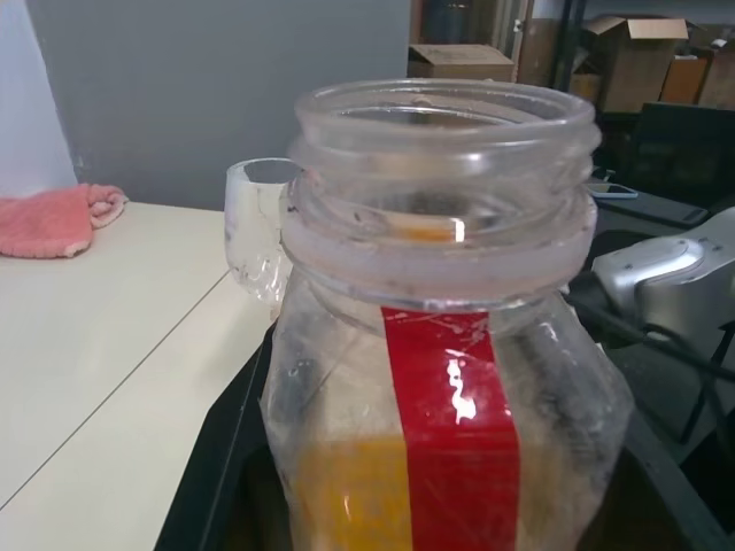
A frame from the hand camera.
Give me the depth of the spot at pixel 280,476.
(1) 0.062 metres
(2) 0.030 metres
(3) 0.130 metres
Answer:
(1)
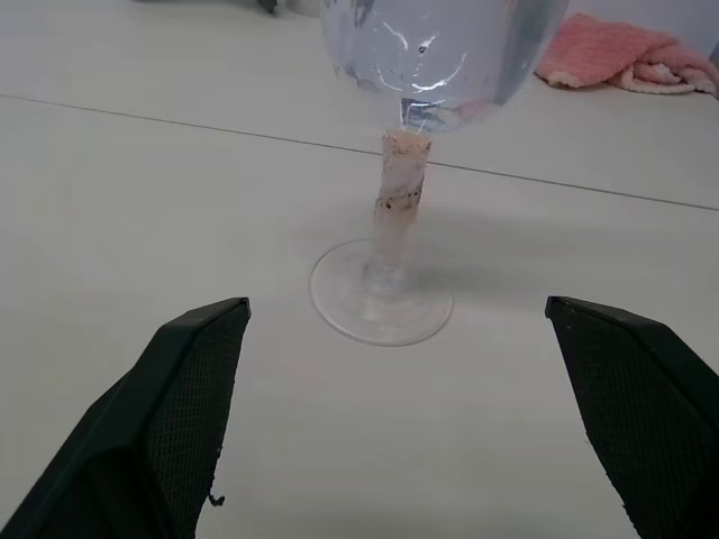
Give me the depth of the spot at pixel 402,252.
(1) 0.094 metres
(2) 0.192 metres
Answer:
(2)
